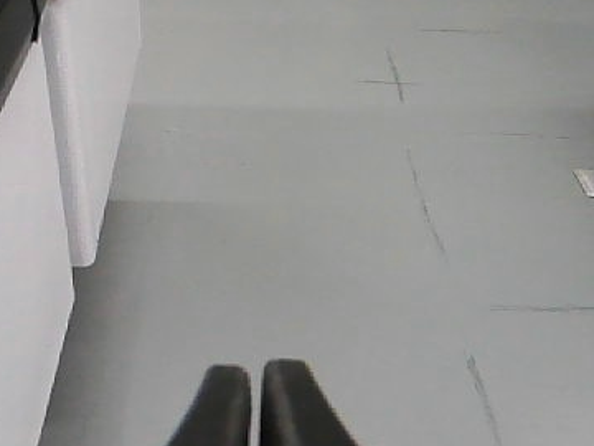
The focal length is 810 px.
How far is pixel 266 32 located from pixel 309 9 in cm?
26.0

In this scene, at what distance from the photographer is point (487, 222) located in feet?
6.23

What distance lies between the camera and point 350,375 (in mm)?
1490

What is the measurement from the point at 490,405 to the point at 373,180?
2.325 feet

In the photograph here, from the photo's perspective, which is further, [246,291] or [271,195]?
[271,195]

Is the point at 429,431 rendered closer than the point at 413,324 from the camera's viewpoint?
Yes

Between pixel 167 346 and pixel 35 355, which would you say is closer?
pixel 35 355

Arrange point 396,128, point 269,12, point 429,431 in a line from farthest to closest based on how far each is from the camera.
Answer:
point 269,12 > point 396,128 > point 429,431

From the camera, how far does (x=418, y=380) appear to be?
149.6 cm

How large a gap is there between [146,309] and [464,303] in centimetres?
64.0

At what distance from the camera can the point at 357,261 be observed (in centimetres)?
175.2

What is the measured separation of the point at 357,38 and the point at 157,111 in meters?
0.80

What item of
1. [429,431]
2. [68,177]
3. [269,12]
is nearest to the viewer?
[68,177]

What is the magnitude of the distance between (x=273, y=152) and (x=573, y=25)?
1.38 metres

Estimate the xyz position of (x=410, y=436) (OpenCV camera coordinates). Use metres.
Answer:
(0.189, 0.360, 1.394)

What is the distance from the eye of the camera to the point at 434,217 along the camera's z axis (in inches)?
74.93

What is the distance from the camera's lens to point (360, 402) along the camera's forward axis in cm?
144.5

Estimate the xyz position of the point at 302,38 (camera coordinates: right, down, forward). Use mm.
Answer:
(18, -600, 2655)

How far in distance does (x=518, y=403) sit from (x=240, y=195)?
0.79m

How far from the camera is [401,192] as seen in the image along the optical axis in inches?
77.83

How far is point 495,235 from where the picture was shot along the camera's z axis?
6.121ft

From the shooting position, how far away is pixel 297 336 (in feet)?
5.12

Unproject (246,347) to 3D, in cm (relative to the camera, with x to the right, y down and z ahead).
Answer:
(-9.5, 23.4, 152.8)
